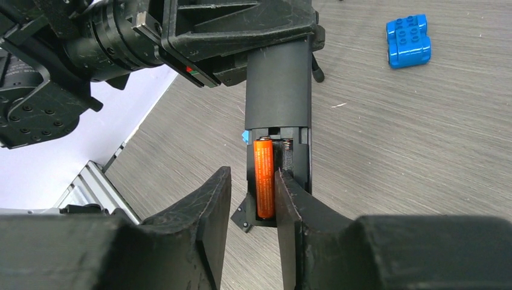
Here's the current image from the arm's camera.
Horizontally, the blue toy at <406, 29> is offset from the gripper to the right.
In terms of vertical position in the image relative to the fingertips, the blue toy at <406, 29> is further up.
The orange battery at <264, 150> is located 2.1 centimeters from the end effector's fingertips.
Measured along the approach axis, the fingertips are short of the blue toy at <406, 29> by 31.2 centimeters.
